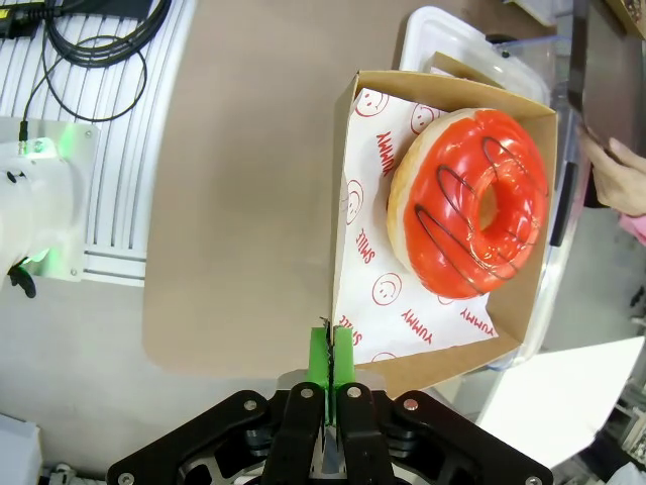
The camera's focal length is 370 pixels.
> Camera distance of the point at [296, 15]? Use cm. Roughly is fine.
37 centimetres
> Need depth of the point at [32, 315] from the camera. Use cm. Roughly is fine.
112 centimetres
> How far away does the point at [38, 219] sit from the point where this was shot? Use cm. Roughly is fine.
33 centimetres
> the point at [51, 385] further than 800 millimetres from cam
yes
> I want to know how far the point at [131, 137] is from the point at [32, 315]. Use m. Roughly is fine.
1.19 metres
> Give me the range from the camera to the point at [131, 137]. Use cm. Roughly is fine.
47 centimetres
